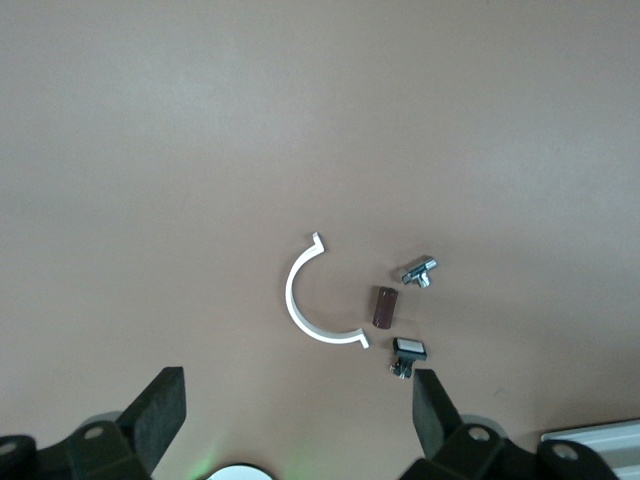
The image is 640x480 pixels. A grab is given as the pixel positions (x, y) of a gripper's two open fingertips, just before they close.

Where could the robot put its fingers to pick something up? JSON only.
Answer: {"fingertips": [[411, 258], [428, 288]]}

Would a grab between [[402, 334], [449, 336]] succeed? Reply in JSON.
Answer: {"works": false, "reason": "slips"}

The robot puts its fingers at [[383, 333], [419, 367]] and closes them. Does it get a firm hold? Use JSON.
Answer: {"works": true}

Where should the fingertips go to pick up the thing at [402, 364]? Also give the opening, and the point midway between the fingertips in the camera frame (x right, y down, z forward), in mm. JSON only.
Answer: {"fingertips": [[380, 350], [433, 355]], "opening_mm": 88, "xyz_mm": [137, 178, 634]}

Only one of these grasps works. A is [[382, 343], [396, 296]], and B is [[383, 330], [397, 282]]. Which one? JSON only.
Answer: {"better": "B", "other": "finger_hits_object"}

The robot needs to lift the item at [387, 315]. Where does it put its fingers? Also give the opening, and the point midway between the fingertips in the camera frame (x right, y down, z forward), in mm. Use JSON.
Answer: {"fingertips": [[369, 302], [398, 308]], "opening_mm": 48, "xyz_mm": [97, 98, 619]}

